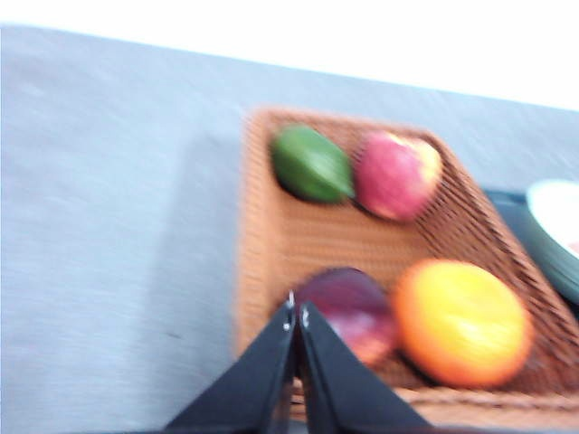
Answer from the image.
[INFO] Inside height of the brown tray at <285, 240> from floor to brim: 2.2 in
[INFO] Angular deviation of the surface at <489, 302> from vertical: 86°
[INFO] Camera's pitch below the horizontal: 38°
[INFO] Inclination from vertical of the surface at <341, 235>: 89°
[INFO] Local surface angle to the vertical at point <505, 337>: 61°
